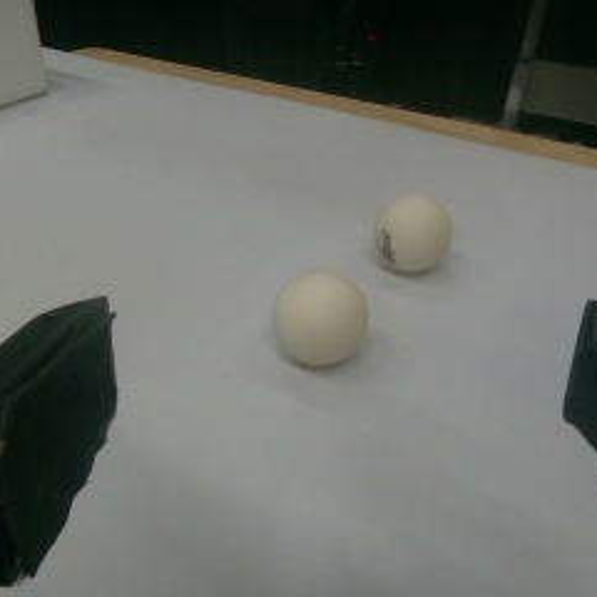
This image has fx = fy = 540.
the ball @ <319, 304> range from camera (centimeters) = 21.7
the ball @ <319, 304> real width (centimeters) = 3.8
